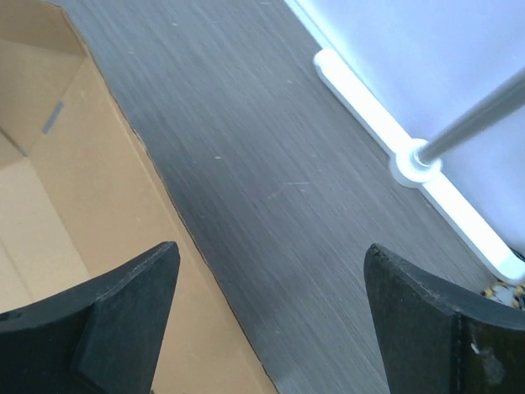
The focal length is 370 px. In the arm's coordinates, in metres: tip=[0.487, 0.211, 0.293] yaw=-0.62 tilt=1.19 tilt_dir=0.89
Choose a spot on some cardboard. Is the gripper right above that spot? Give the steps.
Cardboard: at (3, 180)
Spot straight below the gripper: (231, 297)
Offset right in the image: about -0.225 m
Offset up in the image: about 0.101 m
Image right, in the arm's axes = (cos(yaw), sin(yaw)) = (cos(-0.62), sin(-0.62)) = (0.814, -0.581)
Image up, in the arm's axes = (-sin(yaw), cos(yaw)) = (0.581, 0.814)
Move = offset right * image right + offset up * image up = -0.225 * (0.814, -0.581) + 0.101 * (0.581, 0.814) = (-0.124, 0.213) m
Goal = tip + move = (0.487, 0.211) + (-0.124, 0.213) = (0.363, 0.424) m
Length of the move = sqrt((-0.124)^2 + 0.213^2) = 0.246 m
Lined up (within 0.02 m)? 0.246 >= 0.02, so no
